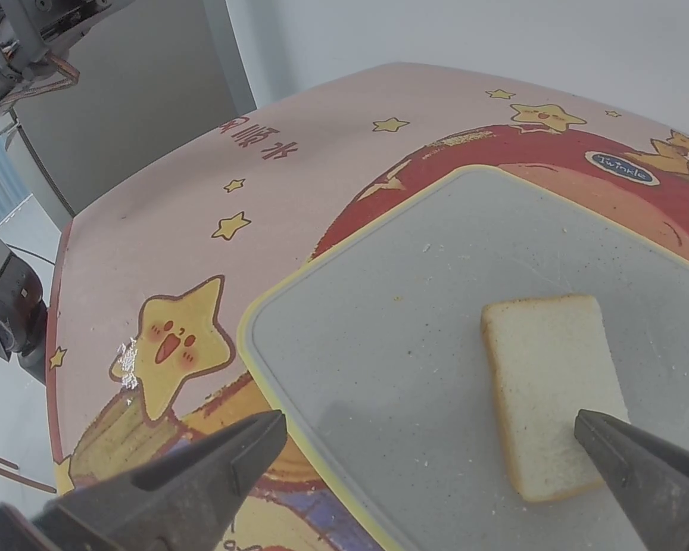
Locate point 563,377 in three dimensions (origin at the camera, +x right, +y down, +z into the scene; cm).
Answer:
(8.0, 4.1, 9.4)

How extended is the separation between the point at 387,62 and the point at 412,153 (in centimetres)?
43.2

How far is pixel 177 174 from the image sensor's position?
1.120 feet

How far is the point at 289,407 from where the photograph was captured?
0.421 ft

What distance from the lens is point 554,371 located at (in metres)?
0.097

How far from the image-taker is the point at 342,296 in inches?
6.25

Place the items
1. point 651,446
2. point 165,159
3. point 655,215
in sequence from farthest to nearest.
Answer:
point 165,159, point 655,215, point 651,446

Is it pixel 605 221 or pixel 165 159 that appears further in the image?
pixel 165 159

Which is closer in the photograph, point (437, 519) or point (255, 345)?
point (437, 519)

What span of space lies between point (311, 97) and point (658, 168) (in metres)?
0.444

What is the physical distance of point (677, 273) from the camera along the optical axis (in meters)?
0.104

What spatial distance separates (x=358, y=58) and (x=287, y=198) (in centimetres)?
54.5

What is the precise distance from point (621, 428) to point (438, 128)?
0.286m

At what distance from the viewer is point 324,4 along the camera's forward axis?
569mm

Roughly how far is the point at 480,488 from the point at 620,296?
11.3cm

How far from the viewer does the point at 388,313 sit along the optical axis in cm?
14.5

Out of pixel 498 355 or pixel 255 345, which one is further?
pixel 255 345

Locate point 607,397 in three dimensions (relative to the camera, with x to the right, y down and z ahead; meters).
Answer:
(0.095, 0.049, 0.083)

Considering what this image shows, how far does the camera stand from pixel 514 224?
0.161 meters

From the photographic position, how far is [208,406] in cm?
14.1

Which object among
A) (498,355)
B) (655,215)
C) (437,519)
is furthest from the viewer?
(655,215)

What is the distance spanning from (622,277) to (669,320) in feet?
0.111

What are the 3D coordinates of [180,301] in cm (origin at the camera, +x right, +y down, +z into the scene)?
(-10.4, 1.6, 19.4)
